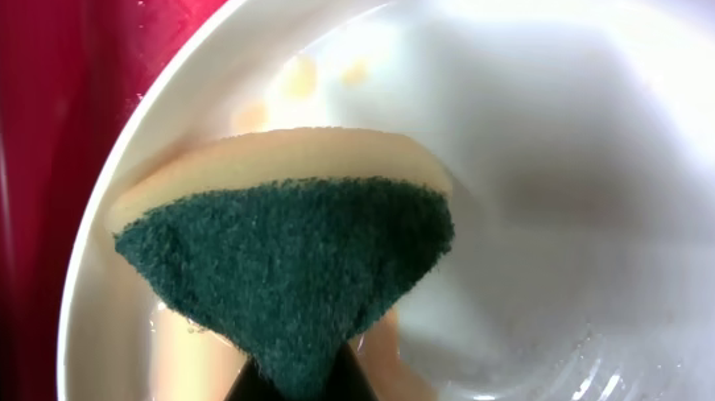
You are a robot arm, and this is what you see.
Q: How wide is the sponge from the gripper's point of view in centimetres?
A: 4.7 centimetres
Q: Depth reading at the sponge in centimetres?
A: 7.2 centimetres
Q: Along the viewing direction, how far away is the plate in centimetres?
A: 8.8 centimetres
